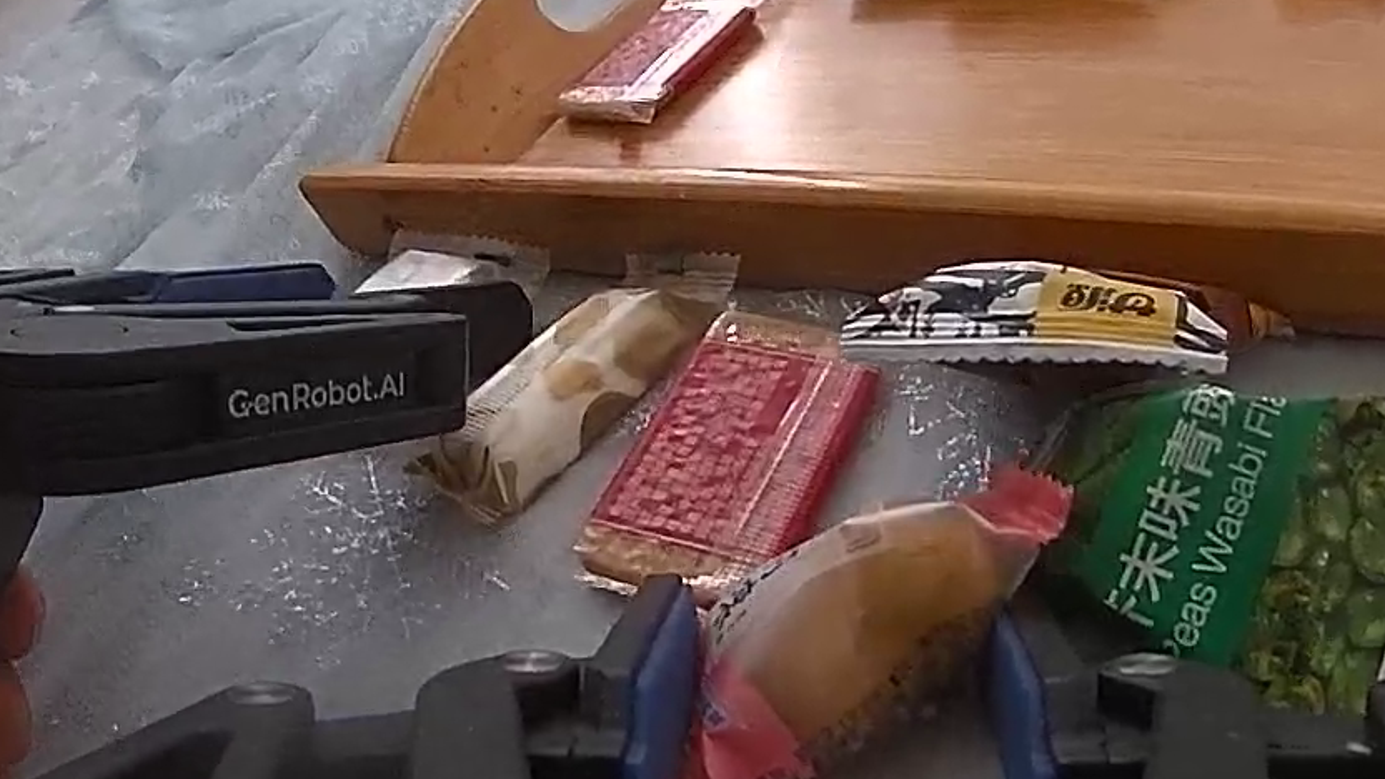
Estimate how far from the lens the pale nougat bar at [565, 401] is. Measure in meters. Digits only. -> 0.223
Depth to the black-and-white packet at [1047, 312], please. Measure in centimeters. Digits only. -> 17.8
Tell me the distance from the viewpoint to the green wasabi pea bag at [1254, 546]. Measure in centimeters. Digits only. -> 15.1
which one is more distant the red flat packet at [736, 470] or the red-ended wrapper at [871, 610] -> red flat packet
